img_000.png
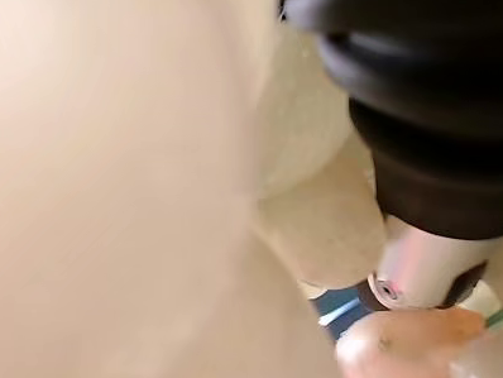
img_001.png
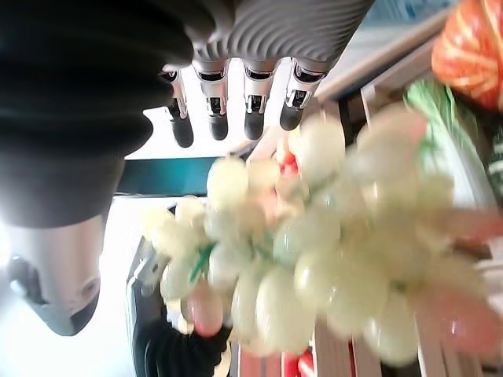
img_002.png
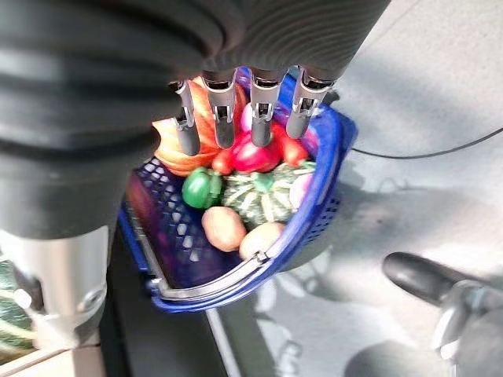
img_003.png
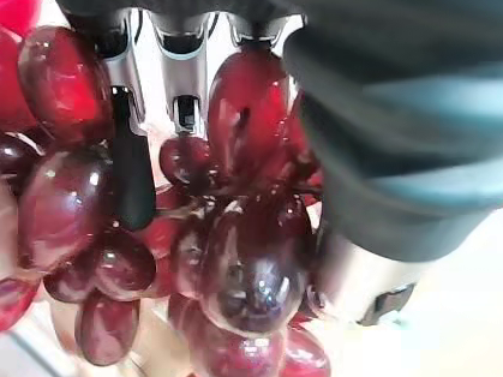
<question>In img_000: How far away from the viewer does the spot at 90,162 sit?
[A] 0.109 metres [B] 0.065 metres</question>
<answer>[B] 0.065 metres</answer>
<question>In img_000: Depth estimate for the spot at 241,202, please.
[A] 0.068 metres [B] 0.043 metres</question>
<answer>[A] 0.068 metres</answer>
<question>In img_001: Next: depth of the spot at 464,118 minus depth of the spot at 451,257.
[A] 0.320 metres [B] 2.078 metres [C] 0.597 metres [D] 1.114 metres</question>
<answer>[A] 0.320 metres</answer>
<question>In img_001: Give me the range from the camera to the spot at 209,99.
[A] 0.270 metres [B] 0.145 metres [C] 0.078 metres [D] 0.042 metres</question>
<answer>[B] 0.145 metres</answer>
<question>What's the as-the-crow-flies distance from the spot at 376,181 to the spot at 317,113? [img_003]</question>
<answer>0.016 metres</answer>
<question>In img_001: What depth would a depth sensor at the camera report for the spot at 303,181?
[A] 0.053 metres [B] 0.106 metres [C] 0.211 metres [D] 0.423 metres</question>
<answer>[B] 0.106 metres</answer>
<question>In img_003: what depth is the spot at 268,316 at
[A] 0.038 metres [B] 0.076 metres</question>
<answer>[B] 0.076 metres</answer>
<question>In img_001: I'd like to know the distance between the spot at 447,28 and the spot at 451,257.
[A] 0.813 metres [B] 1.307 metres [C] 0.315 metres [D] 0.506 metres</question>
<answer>[D] 0.506 metres</answer>
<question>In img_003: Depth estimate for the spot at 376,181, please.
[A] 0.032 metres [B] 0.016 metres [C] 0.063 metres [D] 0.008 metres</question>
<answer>[C] 0.063 metres</answer>
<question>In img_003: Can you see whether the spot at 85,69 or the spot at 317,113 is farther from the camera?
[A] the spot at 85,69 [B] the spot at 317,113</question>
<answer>[A] the spot at 85,69</answer>
